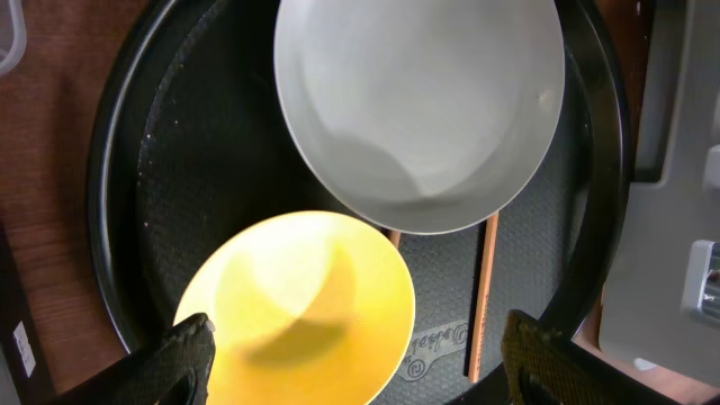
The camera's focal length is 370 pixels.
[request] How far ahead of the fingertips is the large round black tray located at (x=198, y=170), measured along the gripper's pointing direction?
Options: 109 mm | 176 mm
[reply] 109 mm
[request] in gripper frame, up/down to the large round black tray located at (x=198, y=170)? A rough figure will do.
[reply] up 3 mm
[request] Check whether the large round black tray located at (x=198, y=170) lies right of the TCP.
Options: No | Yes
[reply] No
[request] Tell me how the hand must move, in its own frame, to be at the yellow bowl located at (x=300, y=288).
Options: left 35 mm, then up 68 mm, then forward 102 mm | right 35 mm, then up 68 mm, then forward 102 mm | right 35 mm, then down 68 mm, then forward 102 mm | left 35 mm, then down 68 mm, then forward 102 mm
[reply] left 35 mm, then down 68 mm, then forward 102 mm
